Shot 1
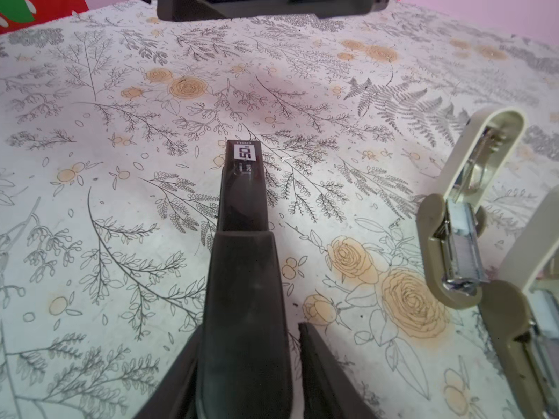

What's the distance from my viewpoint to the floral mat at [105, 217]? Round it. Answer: The floral mat at [105, 217] sits about 15 centimetres away.
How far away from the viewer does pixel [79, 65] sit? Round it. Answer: Close to 23 centimetres.
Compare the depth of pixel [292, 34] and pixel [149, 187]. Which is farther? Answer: It's pixel [292, 34].
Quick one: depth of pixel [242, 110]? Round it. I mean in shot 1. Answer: Approximately 23 centimetres.
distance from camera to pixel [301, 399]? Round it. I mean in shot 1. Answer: Looks like 12 centimetres.
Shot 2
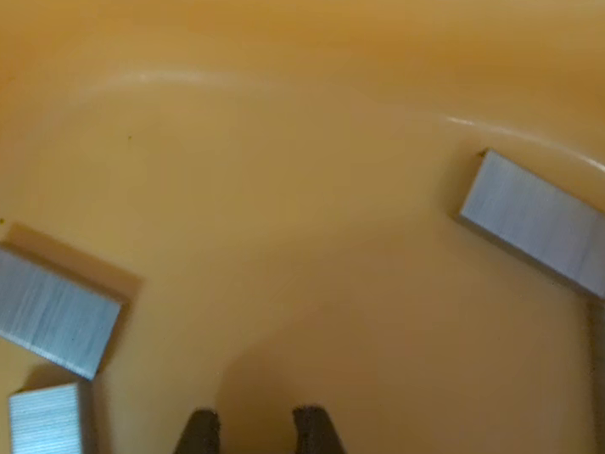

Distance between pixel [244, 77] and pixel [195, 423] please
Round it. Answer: Just about 6 centimetres.
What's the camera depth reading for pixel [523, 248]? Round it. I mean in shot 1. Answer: I'd estimate 14 centimetres.
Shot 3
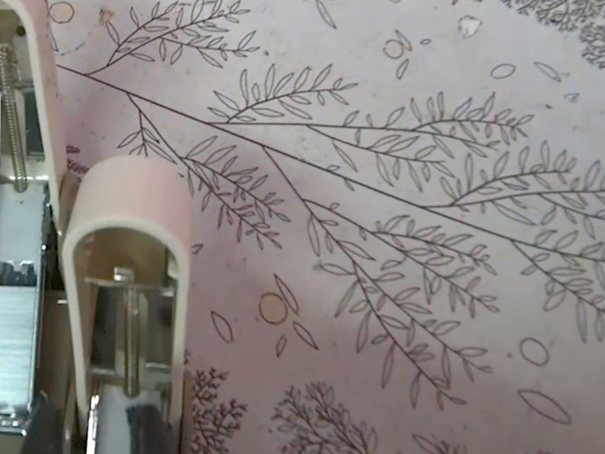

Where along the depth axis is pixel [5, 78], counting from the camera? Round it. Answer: Around 11 centimetres.
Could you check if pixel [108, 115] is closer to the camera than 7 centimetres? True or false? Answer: False.
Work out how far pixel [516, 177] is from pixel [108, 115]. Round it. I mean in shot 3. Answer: The distance is about 11 centimetres.
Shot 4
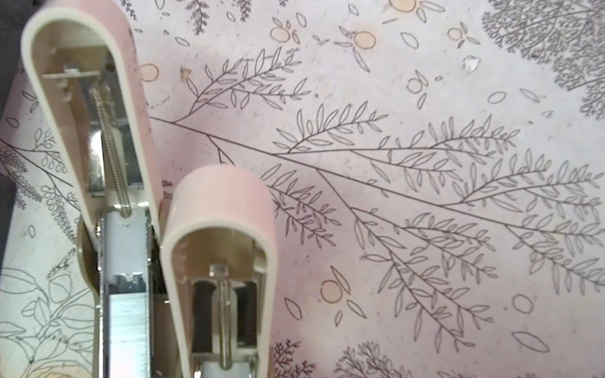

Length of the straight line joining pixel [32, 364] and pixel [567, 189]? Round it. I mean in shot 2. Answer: Approximately 10 centimetres.
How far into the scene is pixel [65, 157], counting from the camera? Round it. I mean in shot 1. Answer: I'd say 17 centimetres.
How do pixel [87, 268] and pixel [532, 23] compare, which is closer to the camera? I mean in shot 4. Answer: That's pixel [87, 268].
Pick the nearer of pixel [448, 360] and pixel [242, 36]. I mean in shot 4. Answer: Pixel [448, 360] is nearer.
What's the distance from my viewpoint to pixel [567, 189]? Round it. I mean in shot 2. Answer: Around 11 centimetres.
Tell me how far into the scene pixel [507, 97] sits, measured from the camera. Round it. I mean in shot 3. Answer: 20 centimetres, roughly.
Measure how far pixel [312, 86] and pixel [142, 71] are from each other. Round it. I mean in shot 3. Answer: Best guess: 5 centimetres.
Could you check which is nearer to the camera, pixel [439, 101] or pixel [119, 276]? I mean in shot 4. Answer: Pixel [119, 276], it seems.
